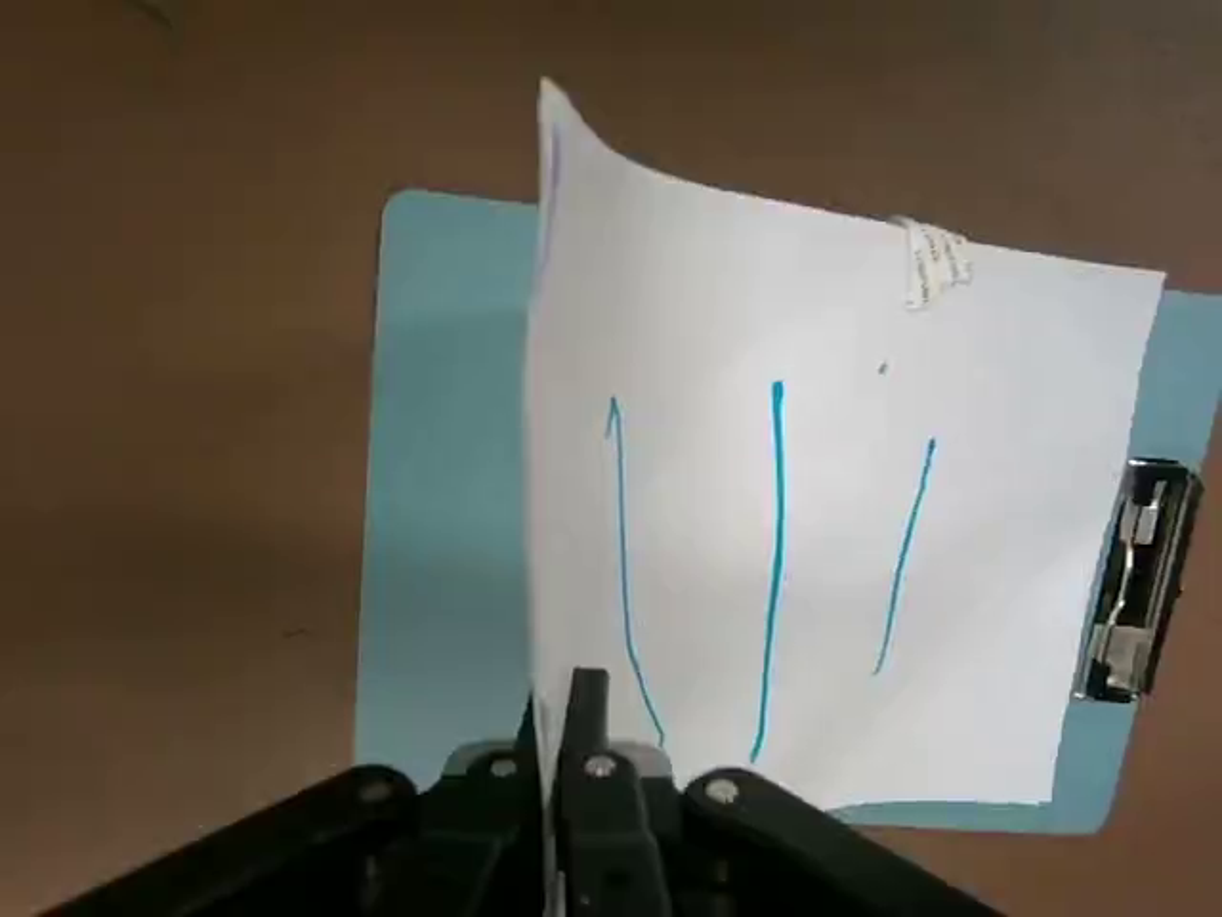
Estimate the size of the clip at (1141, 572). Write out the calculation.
Actual span: about 9.9 cm
Endpoints: (1111, 701), (1168, 460)
Apparent span = sqrt((1168 - 1111)^2 + (701 - 460)^2) = 248 px
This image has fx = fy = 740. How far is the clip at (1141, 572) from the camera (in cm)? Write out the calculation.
Distance = focal length * actual span / apparent span = 740 * 9.9 / 248 = 29.5 cm
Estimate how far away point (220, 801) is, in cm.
27.9
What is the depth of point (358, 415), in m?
0.254
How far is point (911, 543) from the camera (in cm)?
27.8
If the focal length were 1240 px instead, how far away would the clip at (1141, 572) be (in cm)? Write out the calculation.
Distance = focal length * actual span / apparent span = 1240 * 9.9 / 248 = 49.5 cm
